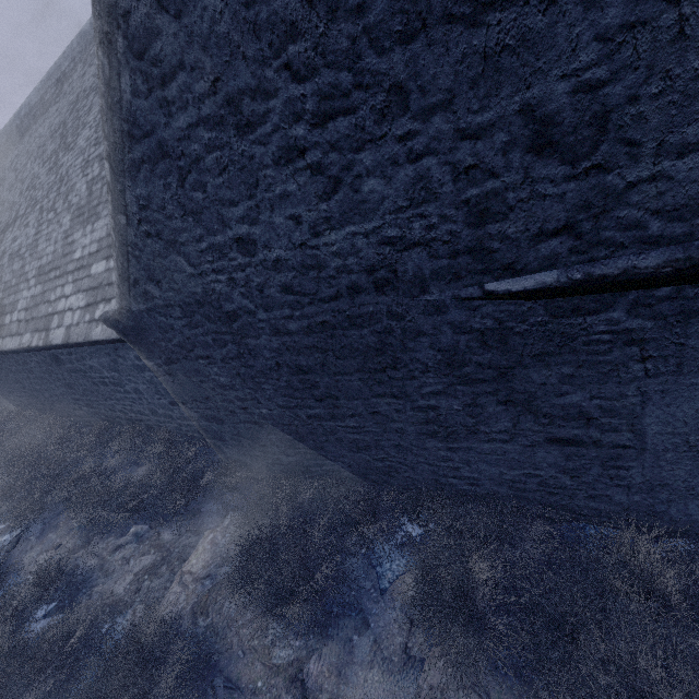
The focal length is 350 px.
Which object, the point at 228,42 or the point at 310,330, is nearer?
the point at 228,42

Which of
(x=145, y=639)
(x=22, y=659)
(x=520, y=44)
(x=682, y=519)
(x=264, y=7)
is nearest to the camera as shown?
(x=520, y=44)

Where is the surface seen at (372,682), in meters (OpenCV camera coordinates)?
(0.21, 3.01, 3.17)

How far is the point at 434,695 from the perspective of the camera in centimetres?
292

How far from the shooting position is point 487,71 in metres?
1.77

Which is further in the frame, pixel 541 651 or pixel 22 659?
pixel 22 659

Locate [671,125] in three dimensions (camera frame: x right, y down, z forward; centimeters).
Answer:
(151, -106, 164)

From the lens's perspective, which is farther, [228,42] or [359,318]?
[359,318]

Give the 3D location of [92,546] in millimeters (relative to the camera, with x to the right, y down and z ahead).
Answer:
(-4347, 3331, 5906)

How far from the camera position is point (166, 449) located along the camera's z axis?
7230 mm

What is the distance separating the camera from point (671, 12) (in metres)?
1.45

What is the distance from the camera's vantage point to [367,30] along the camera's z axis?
1.85 m

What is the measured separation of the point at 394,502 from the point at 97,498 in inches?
230

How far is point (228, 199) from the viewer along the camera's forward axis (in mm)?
2779

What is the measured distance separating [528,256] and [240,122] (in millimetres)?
2113

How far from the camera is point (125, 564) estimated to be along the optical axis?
532 cm

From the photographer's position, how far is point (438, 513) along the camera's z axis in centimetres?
385

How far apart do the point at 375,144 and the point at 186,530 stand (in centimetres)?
580

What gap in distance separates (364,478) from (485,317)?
2914 millimetres

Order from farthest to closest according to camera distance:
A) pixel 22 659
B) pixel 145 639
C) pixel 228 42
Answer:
pixel 22 659, pixel 145 639, pixel 228 42

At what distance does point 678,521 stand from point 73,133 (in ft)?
42.6

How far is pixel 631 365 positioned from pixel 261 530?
4.45 m

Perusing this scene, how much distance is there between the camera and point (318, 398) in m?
3.91
